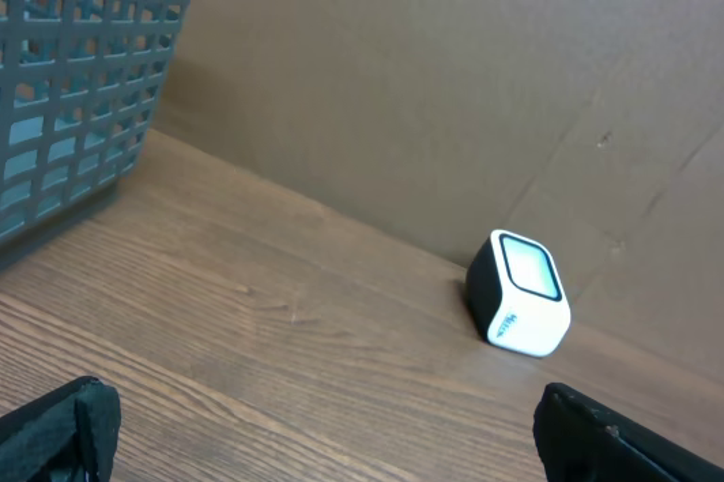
Up or down from the gripper's aim in the wrist cam: how far to the basket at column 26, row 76? Answer in cm.
Up by 5 centimeters
how far is the white barcode scanner away from the gripper tips
Answer in cm.
42 centimeters
Moving forward 40 centimeters along where it's aimed, does the hand stay short of the basket? Write 1 for yes and 0 for no.
0
Compute the lateral displacement of the basket from the center of the fingertips. Answer in cm.
Left by 16 centimeters
